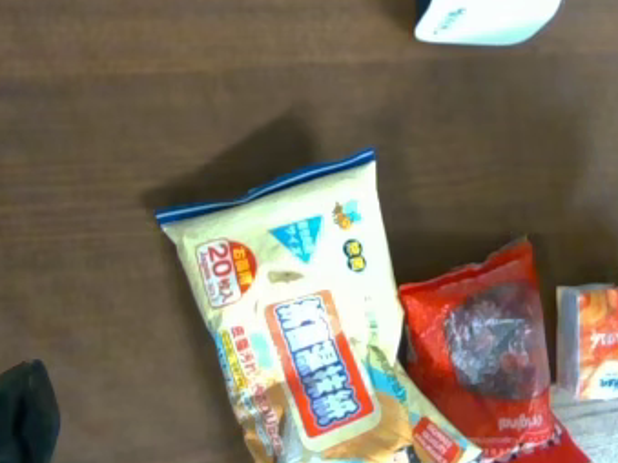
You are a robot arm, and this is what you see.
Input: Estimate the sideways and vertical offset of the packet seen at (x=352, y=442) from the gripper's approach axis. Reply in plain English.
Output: You'd move 0.1 cm right and 21.1 cm down.
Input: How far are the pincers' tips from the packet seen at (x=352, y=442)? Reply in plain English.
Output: Close to 27.0 cm.
